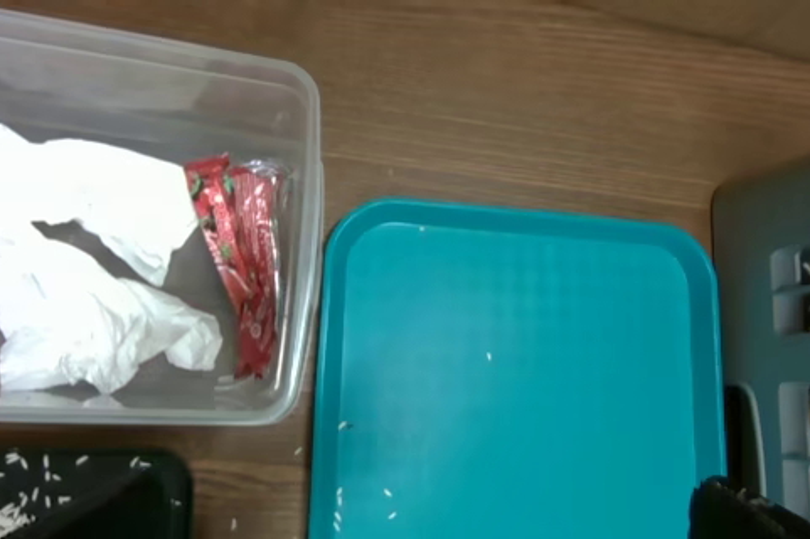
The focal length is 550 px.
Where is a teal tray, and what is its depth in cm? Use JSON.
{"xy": [381, 494], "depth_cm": 35.9}
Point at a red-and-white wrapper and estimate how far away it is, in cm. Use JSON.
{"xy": [236, 253], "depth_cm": 33.5}
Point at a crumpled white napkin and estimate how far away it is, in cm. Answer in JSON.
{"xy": [61, 253], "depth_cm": 31.1}
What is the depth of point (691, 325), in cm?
42.9
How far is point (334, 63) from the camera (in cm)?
39.9
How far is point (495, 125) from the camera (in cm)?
42.1
